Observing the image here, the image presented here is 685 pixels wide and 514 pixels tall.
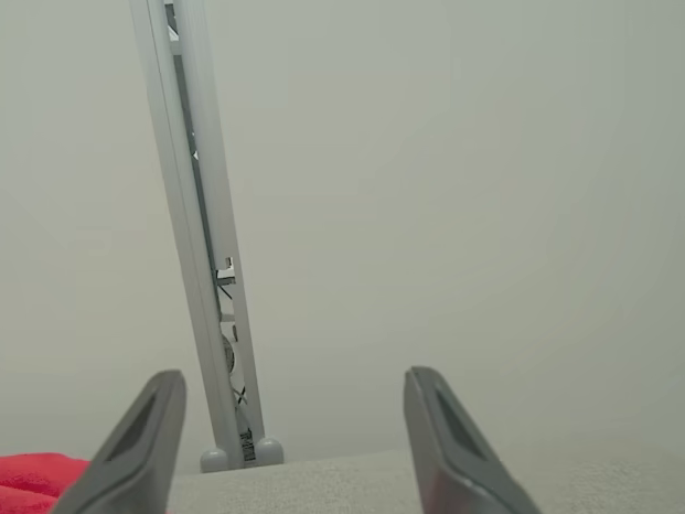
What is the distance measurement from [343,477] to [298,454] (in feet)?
1.12

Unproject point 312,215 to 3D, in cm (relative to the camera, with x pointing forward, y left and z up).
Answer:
(68.3, 3.9, 5.0)

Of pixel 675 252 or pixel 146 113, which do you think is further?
pixel 675 252

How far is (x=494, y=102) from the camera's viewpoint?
26.98 inches

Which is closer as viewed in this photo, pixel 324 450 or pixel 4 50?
pixel 4 50

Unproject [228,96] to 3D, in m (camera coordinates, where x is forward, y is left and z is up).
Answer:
(0.651, 0.134, 0.185)

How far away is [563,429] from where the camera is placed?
76.8 centimetres

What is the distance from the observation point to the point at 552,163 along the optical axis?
705mm

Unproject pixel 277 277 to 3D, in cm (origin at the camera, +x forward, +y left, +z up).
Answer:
(69.2, 8.4, -2.6)

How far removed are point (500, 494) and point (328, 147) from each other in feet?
2.04

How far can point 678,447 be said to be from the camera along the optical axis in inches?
31.27

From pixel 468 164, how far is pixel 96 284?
478mm

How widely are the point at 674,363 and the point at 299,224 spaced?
0.55 metres

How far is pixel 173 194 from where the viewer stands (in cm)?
65.4

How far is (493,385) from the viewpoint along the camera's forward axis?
748mm

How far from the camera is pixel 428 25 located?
66.3 cm

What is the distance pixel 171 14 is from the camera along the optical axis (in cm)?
63.9

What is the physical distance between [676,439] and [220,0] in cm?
83.7

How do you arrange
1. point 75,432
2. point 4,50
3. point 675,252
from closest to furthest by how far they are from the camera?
point 4,50
point 75,432
point 675,252

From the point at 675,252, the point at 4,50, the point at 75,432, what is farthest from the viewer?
the point at 675,252

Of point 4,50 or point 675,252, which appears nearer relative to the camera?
point 4,50

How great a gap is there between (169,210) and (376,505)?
1.436 ft

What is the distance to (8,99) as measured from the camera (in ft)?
1.99
